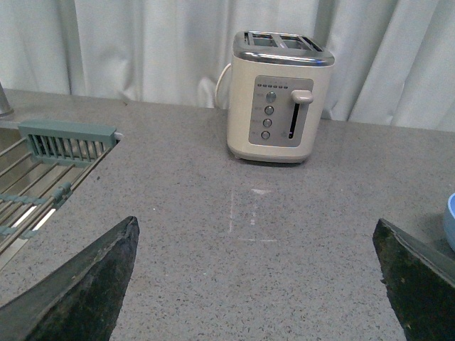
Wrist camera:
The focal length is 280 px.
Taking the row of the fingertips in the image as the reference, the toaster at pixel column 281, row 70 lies above it.
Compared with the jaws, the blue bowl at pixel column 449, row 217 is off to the right.
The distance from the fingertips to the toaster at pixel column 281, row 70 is 34.3 cm.
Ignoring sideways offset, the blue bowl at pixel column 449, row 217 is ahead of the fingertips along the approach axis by 19.0 cm.
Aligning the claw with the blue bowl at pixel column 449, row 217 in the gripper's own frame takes 26.0 cm right and 14.8 cm down.
